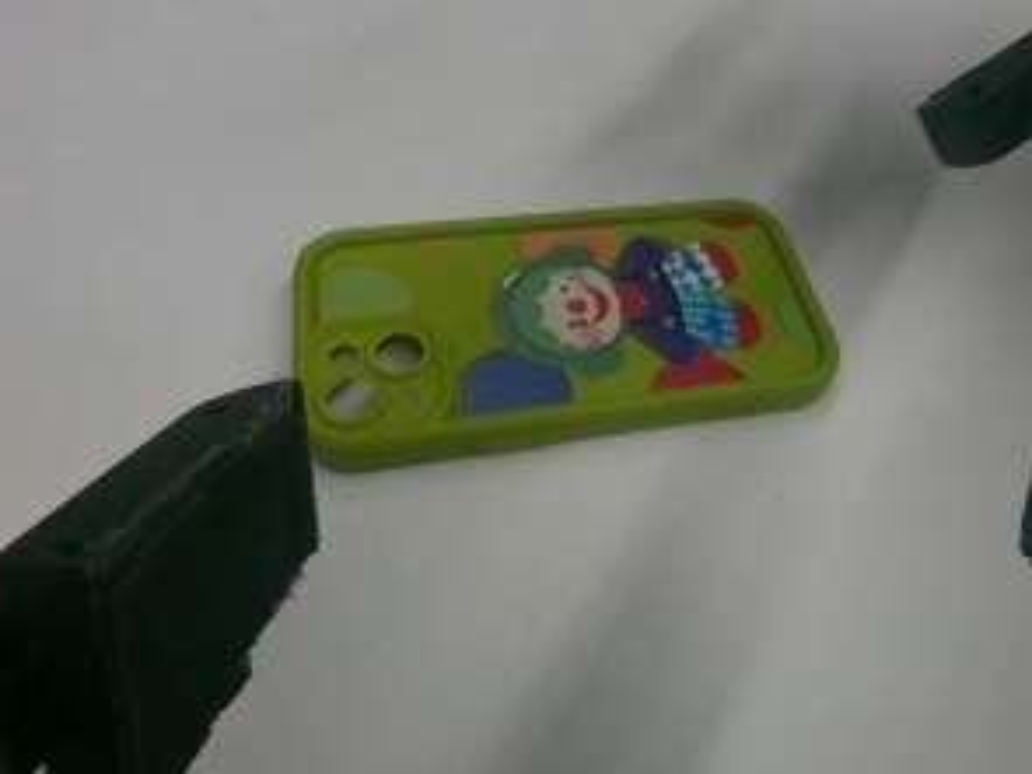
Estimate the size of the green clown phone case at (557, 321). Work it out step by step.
True span: about 14.8 cm
Edge pixels: (299, 358), (805, 286)
Span in the image = sqrt((805 - 299)^2 + (358 - 286)^2) = 511 px
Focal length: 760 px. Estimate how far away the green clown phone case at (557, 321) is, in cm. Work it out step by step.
Depth = focal length * true span / span in the image = 760 * 14.8 / 511 = 22.0 cm
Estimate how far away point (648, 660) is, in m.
0.176
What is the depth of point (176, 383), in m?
0.205
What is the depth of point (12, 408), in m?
0.196
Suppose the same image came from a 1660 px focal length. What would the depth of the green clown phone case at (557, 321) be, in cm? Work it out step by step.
Depth = focal length * true span / span in the image = 1660 * 14.8 / 511 = 48.1 cm
